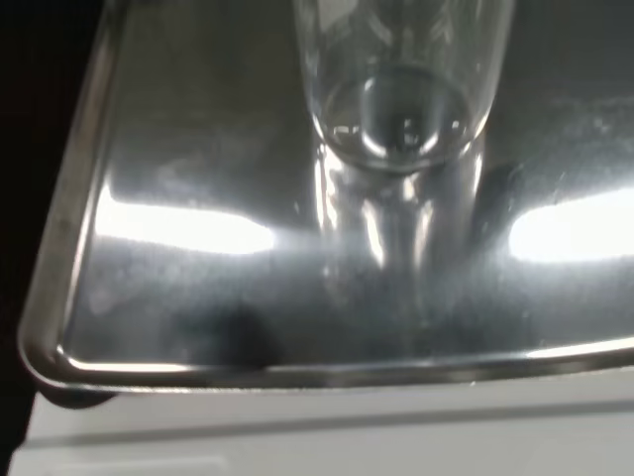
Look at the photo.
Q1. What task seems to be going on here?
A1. Possibly weighing a glass container

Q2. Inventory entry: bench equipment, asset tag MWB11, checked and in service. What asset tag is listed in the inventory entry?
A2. MWB11

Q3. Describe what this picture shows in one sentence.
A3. A clear glass vessel stands on a shiny, rounded-corner metal plate above a white surface, with bright light reflecting off the metal.

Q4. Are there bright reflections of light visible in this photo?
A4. Yes, there are.

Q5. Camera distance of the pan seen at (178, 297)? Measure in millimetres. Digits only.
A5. 143

